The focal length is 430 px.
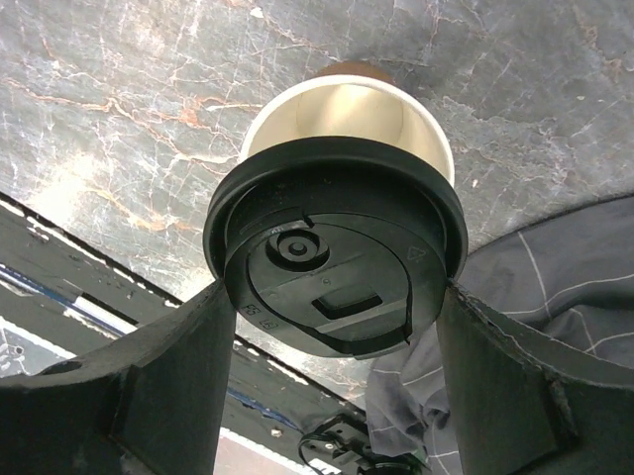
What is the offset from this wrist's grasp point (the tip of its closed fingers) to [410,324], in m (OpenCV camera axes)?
(0.025, 0.012, -0.006)

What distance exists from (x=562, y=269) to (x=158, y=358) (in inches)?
11.52

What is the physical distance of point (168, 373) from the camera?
71mm

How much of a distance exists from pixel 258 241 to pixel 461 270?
0.068 m

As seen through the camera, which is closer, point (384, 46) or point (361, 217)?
point (361, 217)

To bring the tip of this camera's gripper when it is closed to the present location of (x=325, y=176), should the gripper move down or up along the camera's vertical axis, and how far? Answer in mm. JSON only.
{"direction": "up", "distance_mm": 34}

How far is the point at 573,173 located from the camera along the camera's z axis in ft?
0.854

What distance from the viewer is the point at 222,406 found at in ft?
0.314

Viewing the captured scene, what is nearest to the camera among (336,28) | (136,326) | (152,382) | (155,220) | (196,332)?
(152,382)

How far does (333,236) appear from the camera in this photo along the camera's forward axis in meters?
0.119

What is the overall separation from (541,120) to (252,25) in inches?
6.82

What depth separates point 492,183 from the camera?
0.884ft

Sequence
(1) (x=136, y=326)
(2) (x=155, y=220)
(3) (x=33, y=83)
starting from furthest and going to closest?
1. (1) (x=136, y=326)
2. (2) (x=155, y=220)
3. (3) (x=33, y=83)

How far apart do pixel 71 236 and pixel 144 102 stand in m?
0.128

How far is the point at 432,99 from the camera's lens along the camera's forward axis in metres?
0.244

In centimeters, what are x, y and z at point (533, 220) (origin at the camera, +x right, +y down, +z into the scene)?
(14.7, -1.2, 28.2)

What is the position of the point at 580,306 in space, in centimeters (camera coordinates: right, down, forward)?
(19.4, 5.1, 30.3)

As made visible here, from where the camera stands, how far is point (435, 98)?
24.3 centimetres

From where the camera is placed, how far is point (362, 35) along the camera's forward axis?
0.749 ft

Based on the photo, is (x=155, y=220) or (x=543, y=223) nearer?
(x=543, y=223)

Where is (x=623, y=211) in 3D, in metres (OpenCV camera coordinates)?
(0.197, -0.017, 0.263)

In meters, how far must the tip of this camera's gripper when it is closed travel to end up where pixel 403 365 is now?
0.244

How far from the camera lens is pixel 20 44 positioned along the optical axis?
24.9 centimetres

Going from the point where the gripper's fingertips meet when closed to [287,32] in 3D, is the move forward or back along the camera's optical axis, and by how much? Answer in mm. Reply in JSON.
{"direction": "forward", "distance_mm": 82}

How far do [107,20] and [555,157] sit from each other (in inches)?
10.63

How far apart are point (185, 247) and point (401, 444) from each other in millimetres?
281

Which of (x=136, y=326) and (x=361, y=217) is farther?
(x=136, y=326)
